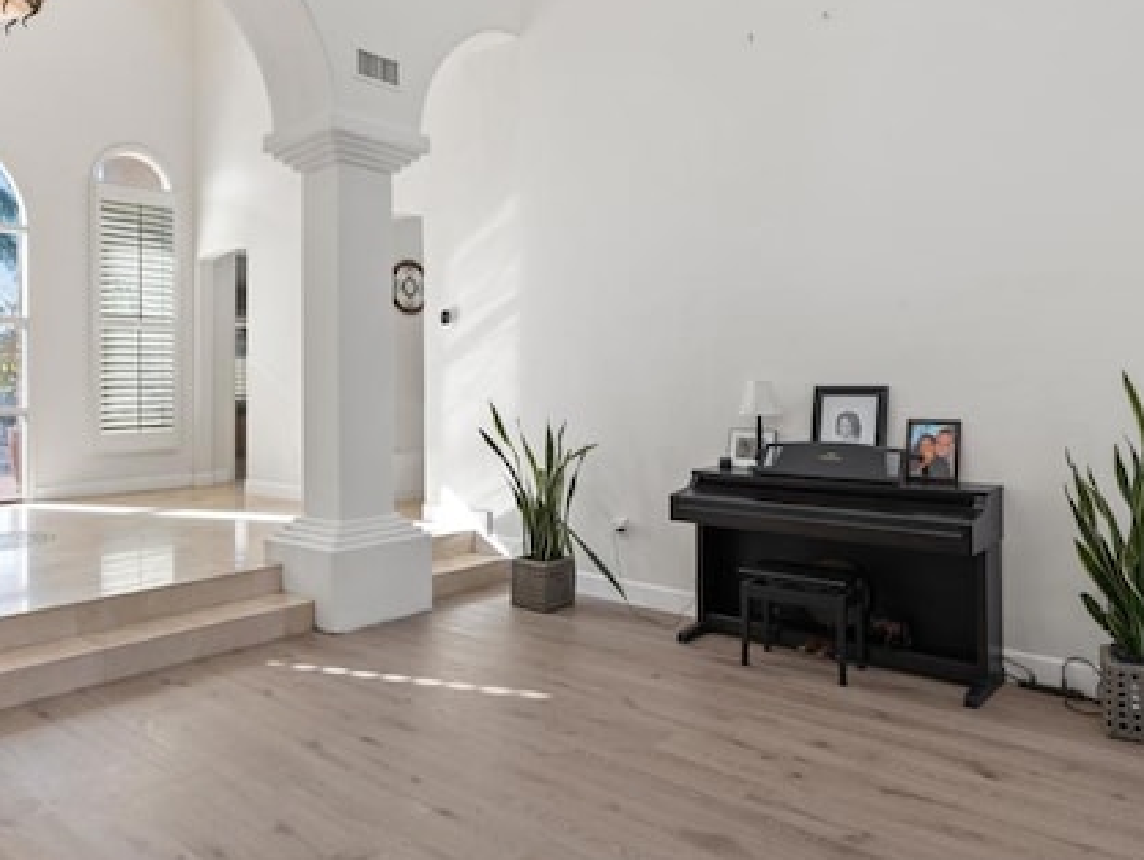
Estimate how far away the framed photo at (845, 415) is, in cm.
403.1
